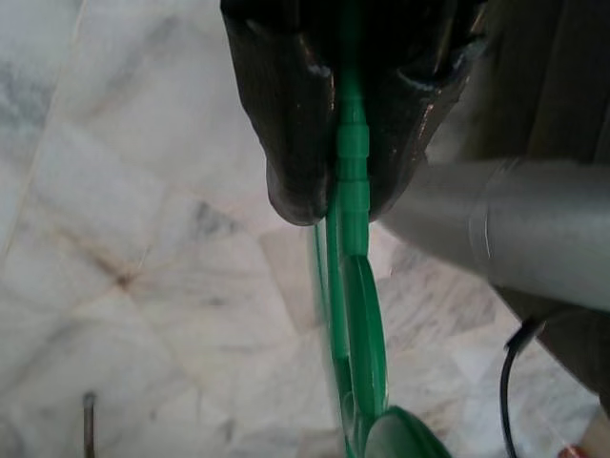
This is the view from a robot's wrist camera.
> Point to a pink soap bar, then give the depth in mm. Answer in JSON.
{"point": null, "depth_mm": null}
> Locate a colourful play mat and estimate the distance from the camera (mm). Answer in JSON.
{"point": null, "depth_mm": null}
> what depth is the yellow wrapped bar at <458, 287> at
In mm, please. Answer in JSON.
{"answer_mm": null}
